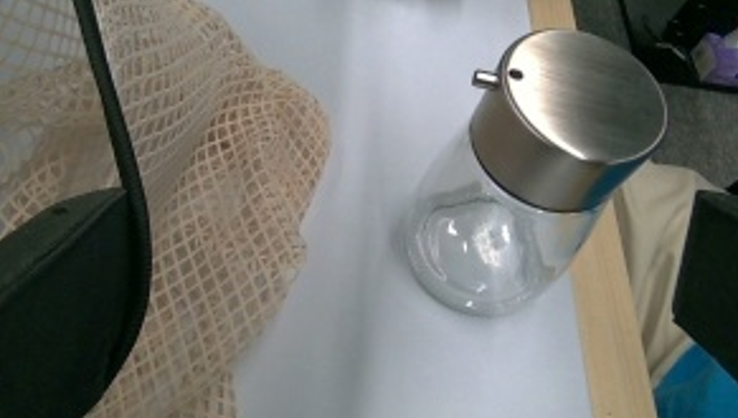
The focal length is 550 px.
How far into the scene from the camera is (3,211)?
0.22 m

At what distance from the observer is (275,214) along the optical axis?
233 millimetres

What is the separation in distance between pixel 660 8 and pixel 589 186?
1.35 metres

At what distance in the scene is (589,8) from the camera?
1270 mm

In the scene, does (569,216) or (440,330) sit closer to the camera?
(569,216)

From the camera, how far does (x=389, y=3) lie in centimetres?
32.2

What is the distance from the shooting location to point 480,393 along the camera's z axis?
223 mm

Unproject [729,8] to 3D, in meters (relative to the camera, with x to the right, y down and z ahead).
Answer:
(0.728, -0.406, 1.099)

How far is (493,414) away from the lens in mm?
220

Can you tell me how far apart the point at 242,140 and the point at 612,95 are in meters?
0.15

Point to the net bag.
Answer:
(62, 130)

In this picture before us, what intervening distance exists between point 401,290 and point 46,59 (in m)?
0.21

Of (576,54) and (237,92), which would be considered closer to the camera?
(576,54)

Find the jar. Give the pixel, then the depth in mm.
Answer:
(531,191), 163 mm

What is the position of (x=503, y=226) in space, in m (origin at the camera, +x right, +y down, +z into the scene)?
(0.045, 0.006, 0.184)

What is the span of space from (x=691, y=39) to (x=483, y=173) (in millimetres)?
1273

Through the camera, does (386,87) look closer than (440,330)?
No

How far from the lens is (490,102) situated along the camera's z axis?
0.16 metres

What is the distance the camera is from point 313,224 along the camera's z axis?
0.812 ft
